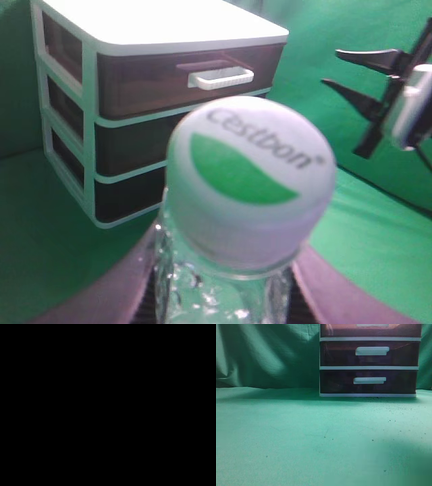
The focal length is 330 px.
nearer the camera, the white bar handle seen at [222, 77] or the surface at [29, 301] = The surface at [29, 301]
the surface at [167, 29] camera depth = 44.4 cm
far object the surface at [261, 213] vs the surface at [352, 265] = The surface at [352, 265]
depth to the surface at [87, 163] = 47.4 cm
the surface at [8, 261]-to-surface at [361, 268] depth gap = 11.1 cm
